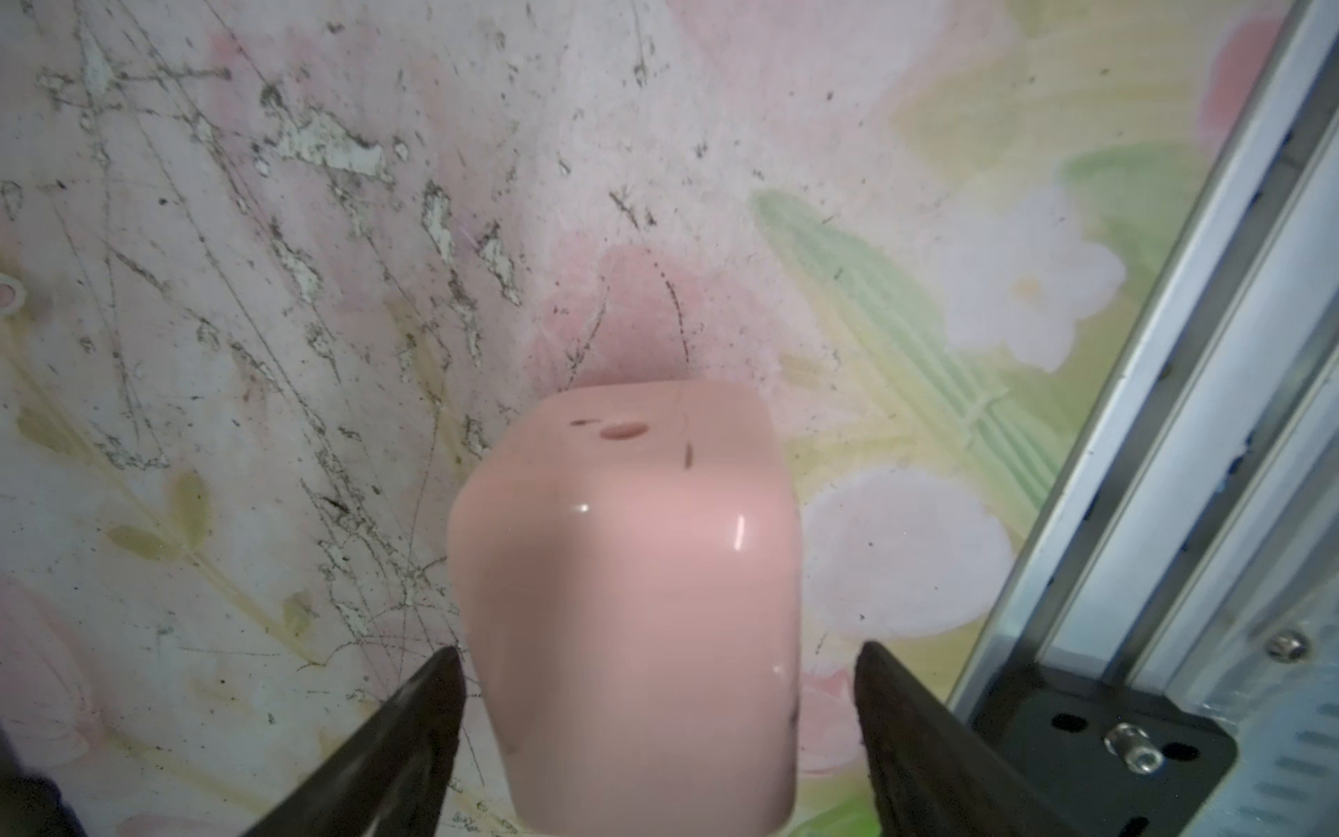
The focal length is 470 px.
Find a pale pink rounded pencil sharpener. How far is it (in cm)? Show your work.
Location: (625, 527)
Endpoints: (460, 609), (798, 609)
Size in the image = 798 − 460 = 338 px
Real size ≈ 4.9 cm
Depth = focal length × real size / size in the image = 470 × 4.9 / 338 = 6.8 cm
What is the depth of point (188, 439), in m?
0.156
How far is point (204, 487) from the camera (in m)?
0.161
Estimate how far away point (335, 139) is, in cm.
12.6
